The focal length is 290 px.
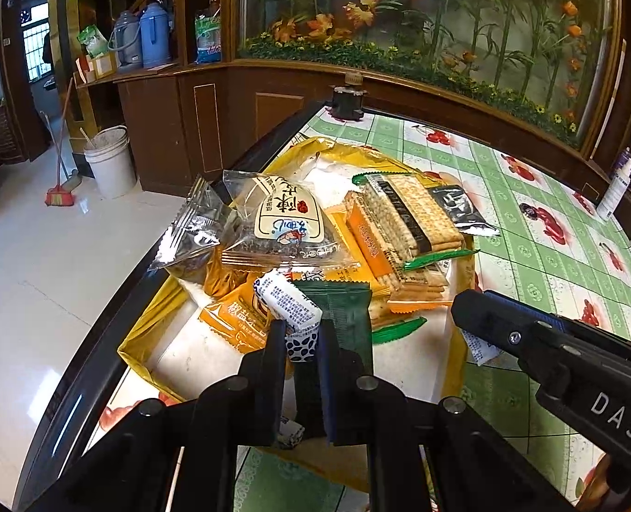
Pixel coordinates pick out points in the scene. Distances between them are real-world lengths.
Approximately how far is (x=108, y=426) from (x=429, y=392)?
8.45 inches

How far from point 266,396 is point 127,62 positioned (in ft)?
5.468

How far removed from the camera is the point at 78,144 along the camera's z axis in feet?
4.583

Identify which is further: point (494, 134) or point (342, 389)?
point (494, 134)

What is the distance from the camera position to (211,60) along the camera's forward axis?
103.4cm

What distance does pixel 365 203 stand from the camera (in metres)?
0.227

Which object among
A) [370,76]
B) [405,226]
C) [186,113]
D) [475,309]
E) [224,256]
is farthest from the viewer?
[186,113]

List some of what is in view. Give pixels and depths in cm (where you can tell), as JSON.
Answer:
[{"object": "yellow tray", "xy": [456, 361], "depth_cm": 15.8}, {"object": "small candy", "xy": [300, 348], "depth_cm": 11.8}, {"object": "clear cake packet", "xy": [276, 229]}]

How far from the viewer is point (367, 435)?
0.066 metres

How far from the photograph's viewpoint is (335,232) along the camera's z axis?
0.618ft

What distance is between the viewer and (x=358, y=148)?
30.3cm

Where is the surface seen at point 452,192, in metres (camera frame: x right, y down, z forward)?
(0.130, -0.060, 0.244)

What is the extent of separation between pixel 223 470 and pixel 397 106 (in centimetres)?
125.6

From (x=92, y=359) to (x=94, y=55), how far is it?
5.879ft

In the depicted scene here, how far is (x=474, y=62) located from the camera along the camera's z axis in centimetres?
87.7

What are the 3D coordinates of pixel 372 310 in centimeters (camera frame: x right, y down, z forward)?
(3.8, 3.6, 18.9)

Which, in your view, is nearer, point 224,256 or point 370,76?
point 224,256

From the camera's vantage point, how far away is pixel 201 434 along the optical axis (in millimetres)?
55
